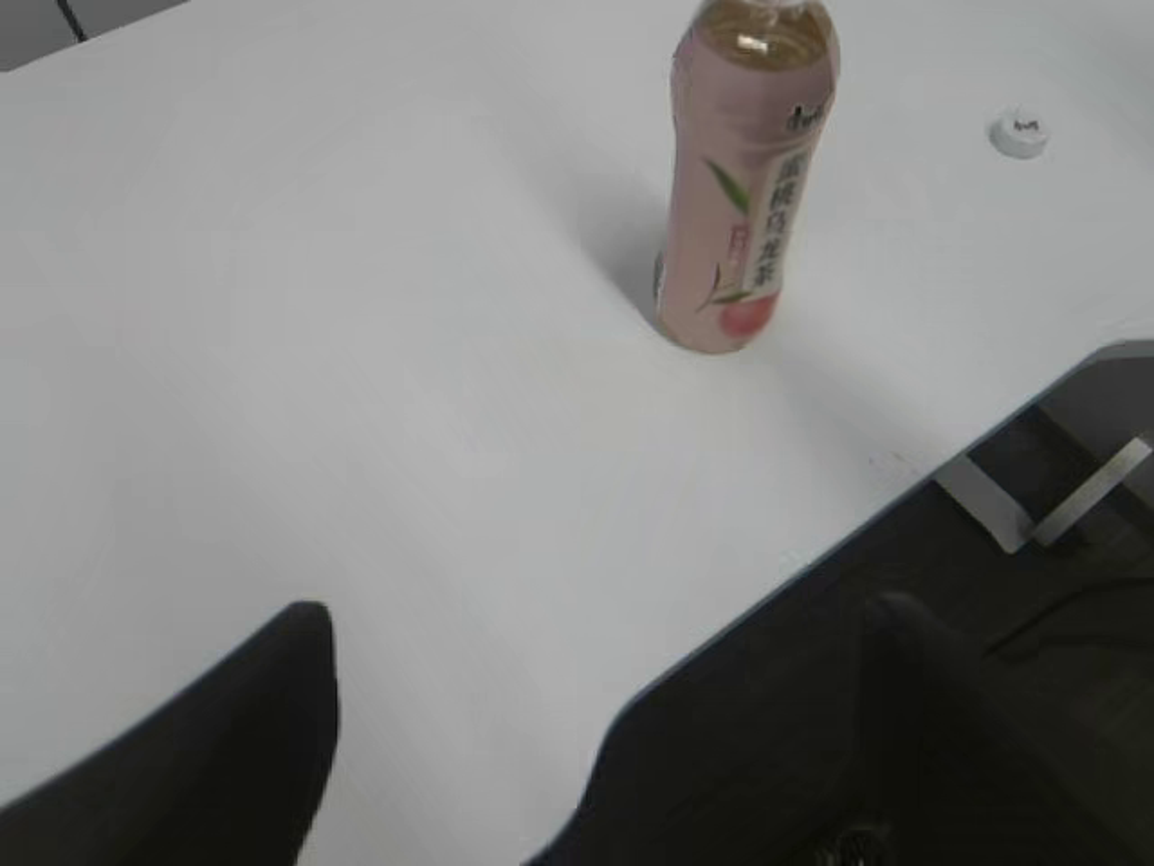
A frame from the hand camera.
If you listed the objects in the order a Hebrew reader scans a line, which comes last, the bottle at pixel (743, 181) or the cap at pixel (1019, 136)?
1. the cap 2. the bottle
2.
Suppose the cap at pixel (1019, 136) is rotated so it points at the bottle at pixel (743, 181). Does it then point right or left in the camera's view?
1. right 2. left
2.
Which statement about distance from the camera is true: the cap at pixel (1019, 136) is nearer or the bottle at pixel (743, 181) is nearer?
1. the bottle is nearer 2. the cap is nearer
1.
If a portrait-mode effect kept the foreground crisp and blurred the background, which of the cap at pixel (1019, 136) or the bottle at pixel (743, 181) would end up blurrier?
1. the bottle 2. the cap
2.
